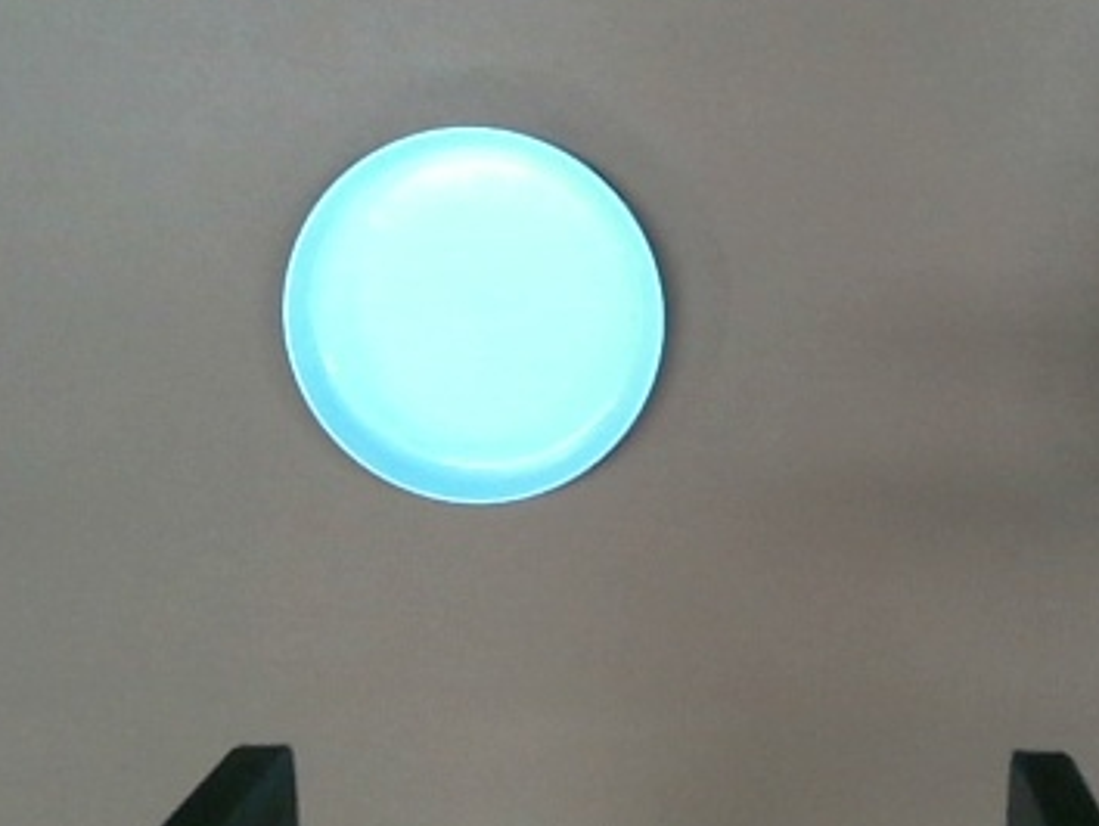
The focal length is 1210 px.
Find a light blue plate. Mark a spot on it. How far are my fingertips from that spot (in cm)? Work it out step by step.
Where the fingertips would meet: at (651, 819), depth ~ 16.4 cm
Light blue plate: at (473, 290), depth ~ 60.0 cm
Ahead = object depth - fingertip depth = 60.0 - 16.4 = 43.6 cm
Right of the fingertips ~ -11.6 cm
Down from the fingertips ~ -9.9 cm
Total distance = sqrt(ahead**2 + right**2 + down**2) = sqrt(43.6**2 + (-11.6)**2 + (-9.9)**2) = 46.2 cm
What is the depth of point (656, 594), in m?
0.633
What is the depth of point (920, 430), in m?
0.622
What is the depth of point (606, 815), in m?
0.652
